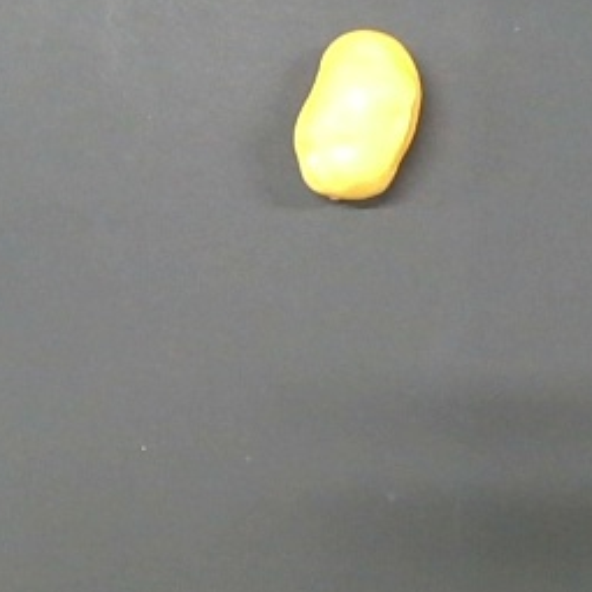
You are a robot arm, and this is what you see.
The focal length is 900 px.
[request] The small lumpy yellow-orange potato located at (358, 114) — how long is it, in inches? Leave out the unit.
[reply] 3.6
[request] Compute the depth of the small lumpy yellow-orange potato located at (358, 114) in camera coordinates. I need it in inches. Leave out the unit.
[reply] 19.0
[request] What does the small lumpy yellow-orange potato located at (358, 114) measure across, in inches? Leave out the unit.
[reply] 2.4
